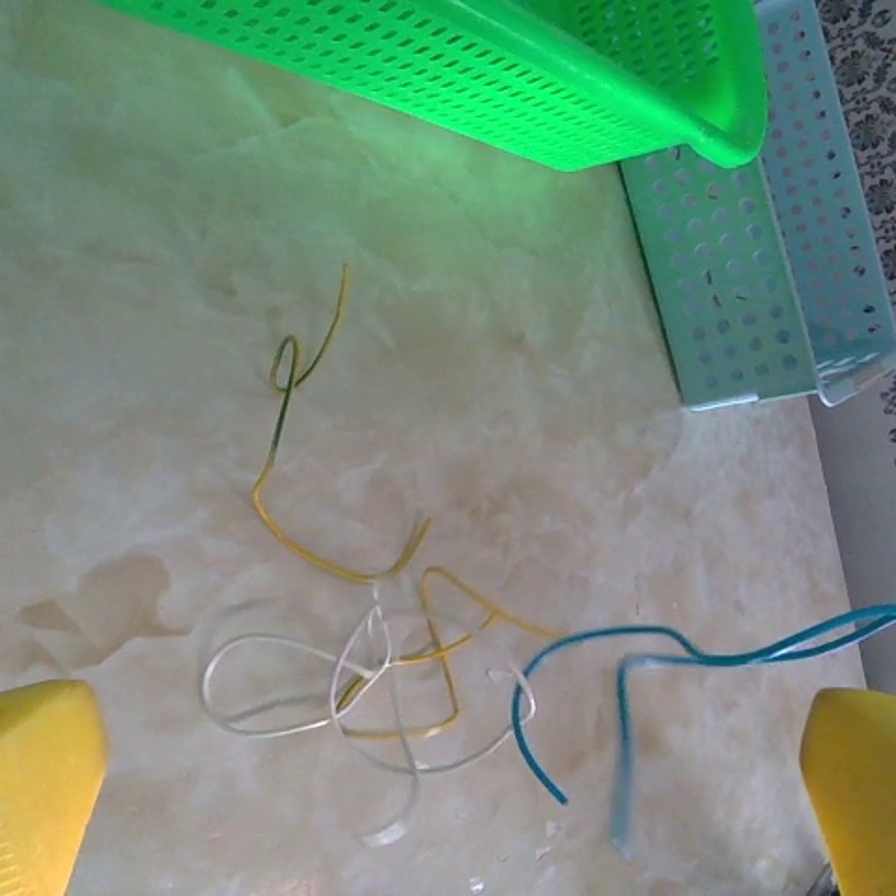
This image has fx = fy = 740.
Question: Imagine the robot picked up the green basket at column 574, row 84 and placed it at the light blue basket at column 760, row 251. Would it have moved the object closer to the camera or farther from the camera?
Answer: Farther.

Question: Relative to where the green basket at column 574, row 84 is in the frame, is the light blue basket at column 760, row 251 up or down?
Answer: Down.

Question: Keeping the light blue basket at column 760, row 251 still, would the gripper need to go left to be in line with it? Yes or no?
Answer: No.

